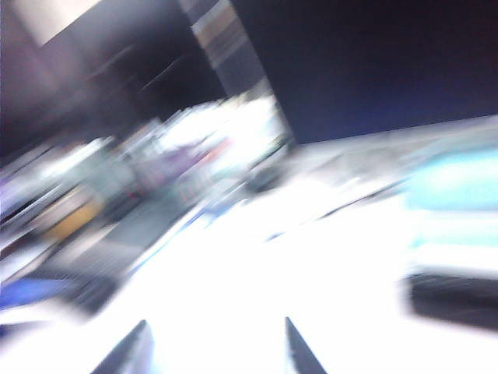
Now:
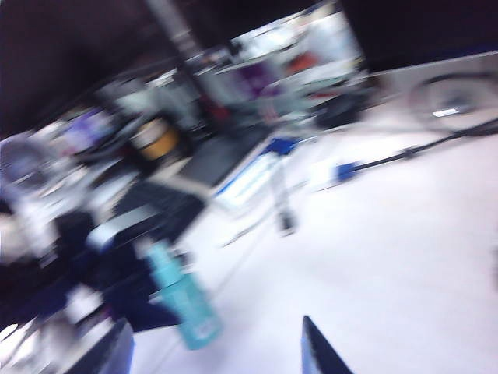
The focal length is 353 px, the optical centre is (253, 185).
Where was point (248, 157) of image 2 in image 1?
[180, 221]
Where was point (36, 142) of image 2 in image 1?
out of view
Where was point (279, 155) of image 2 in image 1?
[214, 216]
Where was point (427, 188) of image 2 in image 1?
[344, 238]
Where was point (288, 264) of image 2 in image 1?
[230, 315]
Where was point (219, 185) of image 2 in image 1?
[151, 247]
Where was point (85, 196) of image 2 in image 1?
out of view
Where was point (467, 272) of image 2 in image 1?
[382, 302]
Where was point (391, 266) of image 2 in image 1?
[323, 304]
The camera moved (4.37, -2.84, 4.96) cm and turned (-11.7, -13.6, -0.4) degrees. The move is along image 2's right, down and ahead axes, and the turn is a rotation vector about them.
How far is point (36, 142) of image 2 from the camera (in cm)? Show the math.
In image 1: out of view, so can't triangulate
Depth by eye: about 124.1 cm
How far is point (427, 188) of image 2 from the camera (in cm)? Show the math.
In image 1: (344, 238)
Lens distortion: small
With the camera's turn undone = (344, 238) rotated by (11.7, 13.6, 0.4) degrees = (440, 168)
Disparity in y = 168 - 188 = -20 px
Pixels from centre = 168 - 185 = -17 px
Depth = (focal length * move down - pixels from centre * move ahead) / disparity = (353 * (-2.84) - (-17) * 4.96) / (-20) = (-1002.52 - (-84.32)) / (-20) = -918.2 / (-20) = 45.9 cm
